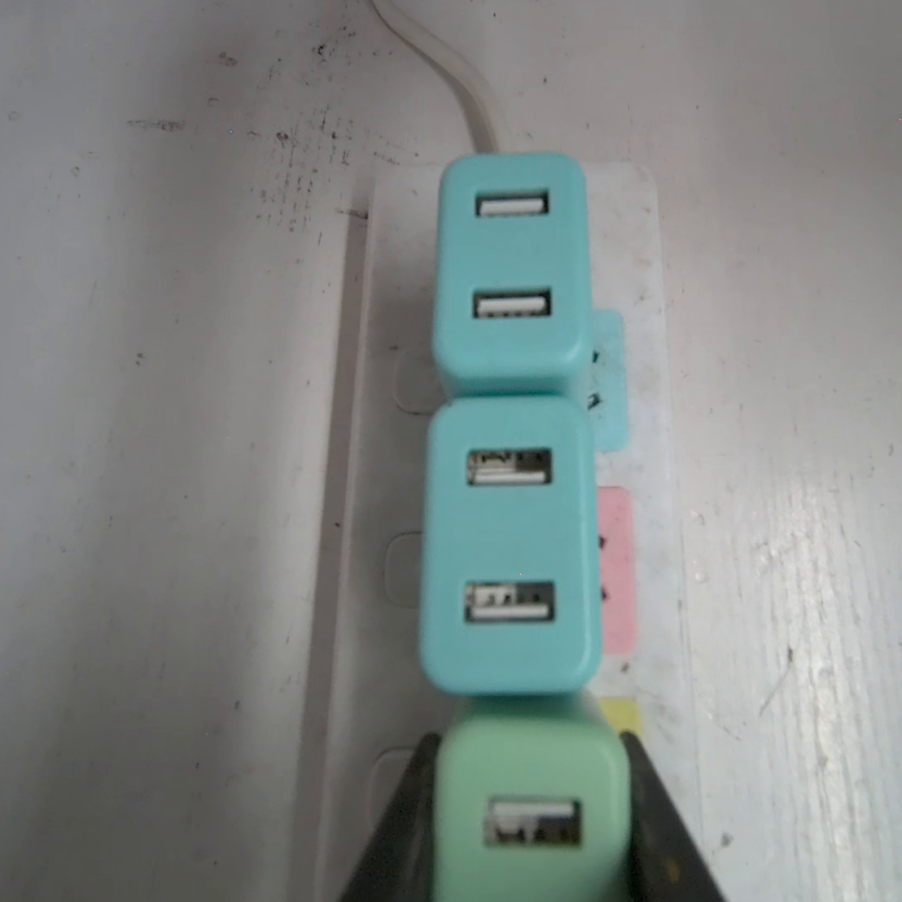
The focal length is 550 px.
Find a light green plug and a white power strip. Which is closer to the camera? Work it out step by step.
Light green plug: at (531, 821), depth ~ 6.9 cm
White power strip: at (644, 246), depth ~ 14.2 cm
Comparison: 6.9 < 14.2
Closer to the camera: light green plug
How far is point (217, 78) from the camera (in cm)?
18.7
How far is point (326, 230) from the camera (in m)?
0.17
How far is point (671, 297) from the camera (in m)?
0.17
